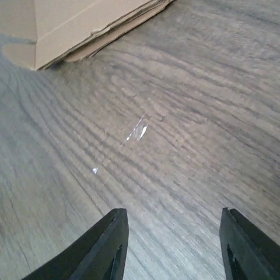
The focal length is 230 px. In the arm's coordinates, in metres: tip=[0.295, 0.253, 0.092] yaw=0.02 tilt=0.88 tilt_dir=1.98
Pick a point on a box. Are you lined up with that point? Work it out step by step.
Box: pixel (72, 23)
Where the gripper would land if lowered vertically: (219, 223)
Gap right in the image ≈ -0.163 m
Gap up in the image ≈ 0.234 m
Image right, in the arm's axes = (cos(yaw), sin(yaw)) = (cos(0.02), sin(0.02)) = (1.000, 0.020)
Image up, in the arm's axes = (-sin(yaw), cos(yaw)) = (-0.020, 1.000)
Move = gap right × image right + gap up × image up = -0.163 × (1.000, 0.020) + 0.234 × (-0.020, 1.000) = (-0.168, 0.231) m
Goal = tip + move = (0.295, 0.253) + (-0.168, 0.231) = (0.127, 0.484) m
Distance to move = √((-0.168)² + 0.231²) = 0.286 m
Lined up (within 0.02 m)? 0.286 ≥ 0.02, so no
